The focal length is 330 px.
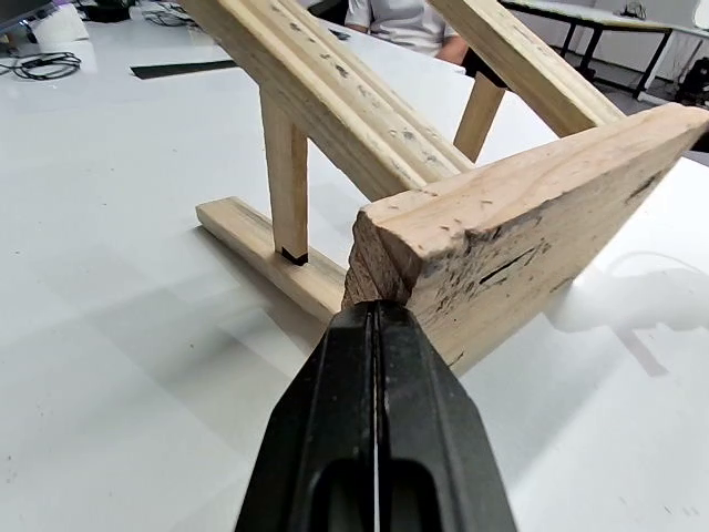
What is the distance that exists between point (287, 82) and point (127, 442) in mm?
176

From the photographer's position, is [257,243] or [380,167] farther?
[257,243]

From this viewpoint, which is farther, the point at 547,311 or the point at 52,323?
the point at 547,311

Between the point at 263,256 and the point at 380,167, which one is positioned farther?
the point at 263,256

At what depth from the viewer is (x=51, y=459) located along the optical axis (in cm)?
15.0

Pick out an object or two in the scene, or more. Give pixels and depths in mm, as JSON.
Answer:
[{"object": "crossbar", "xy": [267, 249], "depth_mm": 242}]

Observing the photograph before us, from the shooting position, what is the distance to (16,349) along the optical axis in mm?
186

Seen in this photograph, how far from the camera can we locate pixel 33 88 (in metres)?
0.48

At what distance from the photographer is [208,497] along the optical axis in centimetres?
14.8

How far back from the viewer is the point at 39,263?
236mm

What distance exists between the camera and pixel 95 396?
6.80 inches

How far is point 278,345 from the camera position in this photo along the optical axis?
0.678ft

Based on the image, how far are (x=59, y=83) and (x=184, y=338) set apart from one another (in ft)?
1.89

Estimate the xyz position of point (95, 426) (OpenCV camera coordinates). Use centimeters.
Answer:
(-13.1, 6.6, 16.3)

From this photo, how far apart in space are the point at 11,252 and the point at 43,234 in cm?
2.4

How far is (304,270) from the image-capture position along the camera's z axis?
22.9 centimetres

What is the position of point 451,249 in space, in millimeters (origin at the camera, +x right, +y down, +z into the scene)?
(22, -10, 85)

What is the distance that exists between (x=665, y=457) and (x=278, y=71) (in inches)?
10.76
